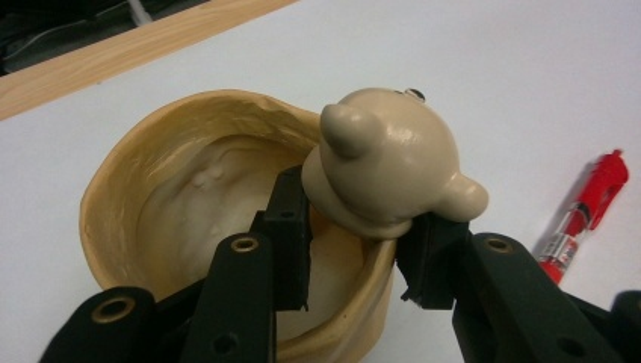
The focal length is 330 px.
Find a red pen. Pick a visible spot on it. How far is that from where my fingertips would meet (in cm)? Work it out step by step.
Where the fingertips would meet: pixel (348, 203), depth ≈ 11.4 cm
Red pen: pixel (608, 176), depth ≈ 17.3 cm
Ahead = object depth − fingertip depth = 17.3 − 11.4 = 5.9 cm
Right of the fingertips ≈ 14.4 cm
Down from the fingertips ≈ -1.1 cm
Straight-line distance = √(ahead² + right² + down²) = √(5.9² + 14.4² + (-1.1)²) = 15.6 cm
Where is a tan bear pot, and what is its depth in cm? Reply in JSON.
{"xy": [244, 126], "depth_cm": 9.6}
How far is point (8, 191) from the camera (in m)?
0.194
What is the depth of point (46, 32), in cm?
144.1
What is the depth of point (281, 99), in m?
0.230
